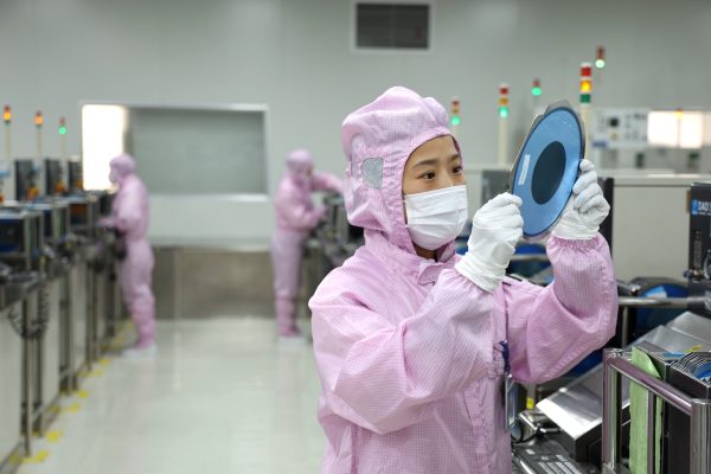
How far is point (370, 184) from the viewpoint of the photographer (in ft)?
5.15

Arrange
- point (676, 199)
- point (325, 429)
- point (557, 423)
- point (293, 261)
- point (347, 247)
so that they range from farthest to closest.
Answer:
point (293, 261), point (347, 247), point (676, 199), point (557, 423), point (325, 429)

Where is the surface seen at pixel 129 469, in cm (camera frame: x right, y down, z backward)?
(-106, 110, -399)

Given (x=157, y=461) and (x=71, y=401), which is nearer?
(x=157, y=461)

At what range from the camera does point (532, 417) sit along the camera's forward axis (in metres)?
2.12

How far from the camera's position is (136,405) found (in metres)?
5.02

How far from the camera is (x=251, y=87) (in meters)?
7.70

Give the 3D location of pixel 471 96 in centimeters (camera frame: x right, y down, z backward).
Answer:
(107, -130, -785)

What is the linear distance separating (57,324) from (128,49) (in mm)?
3558

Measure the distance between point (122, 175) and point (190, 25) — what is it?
6.29 ft

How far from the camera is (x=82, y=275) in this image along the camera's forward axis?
5.50 m

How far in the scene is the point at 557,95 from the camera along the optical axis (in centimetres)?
790

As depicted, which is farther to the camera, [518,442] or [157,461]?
[157,461]

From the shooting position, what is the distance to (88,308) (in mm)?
5758

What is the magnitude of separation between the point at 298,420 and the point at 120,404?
111 cm

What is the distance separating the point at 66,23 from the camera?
24.6ft

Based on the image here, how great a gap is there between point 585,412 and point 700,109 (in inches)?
265

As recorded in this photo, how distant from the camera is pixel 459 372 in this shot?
1288mm

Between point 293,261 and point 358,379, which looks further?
point 293,261

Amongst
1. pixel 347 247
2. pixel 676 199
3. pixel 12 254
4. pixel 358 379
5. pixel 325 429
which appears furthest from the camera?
pixel 347 247

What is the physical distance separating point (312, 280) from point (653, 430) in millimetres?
6091

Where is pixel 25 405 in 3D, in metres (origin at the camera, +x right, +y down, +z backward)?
(-1.55, 0.80, -3.99)

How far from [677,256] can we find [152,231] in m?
5.71
